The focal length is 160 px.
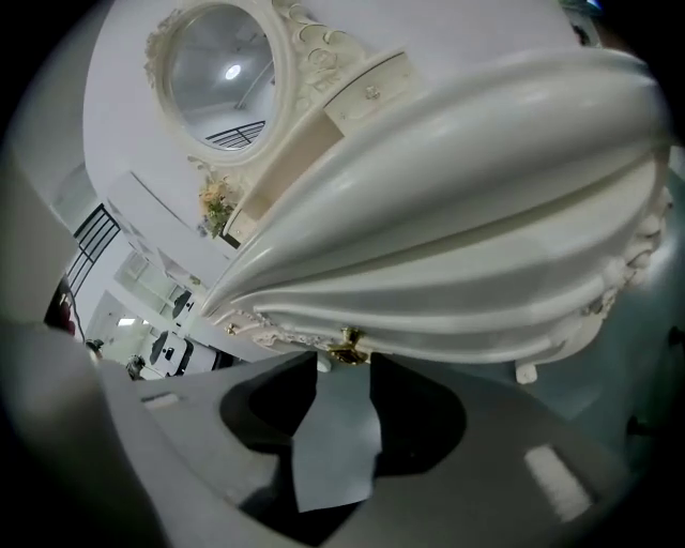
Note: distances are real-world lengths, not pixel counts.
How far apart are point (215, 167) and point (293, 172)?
36.8 centimetres

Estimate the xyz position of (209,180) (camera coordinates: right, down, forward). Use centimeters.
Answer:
(-53.8, -37.2, 48.1)

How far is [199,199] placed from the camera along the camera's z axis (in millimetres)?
485

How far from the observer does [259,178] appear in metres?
0.36

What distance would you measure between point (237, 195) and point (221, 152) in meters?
0.17

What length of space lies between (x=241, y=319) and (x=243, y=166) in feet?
1.62

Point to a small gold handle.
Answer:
(348,345)

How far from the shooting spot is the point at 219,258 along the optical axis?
41.18 inches

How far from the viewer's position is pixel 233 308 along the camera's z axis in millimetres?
292

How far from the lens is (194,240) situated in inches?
35.90

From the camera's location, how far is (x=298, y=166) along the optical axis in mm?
368

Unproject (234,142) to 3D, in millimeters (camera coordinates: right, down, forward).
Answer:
(-371, -445, 398)

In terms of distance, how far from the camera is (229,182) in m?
0.49

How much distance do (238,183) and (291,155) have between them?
0.33 meters

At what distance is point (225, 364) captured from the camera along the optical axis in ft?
5.76
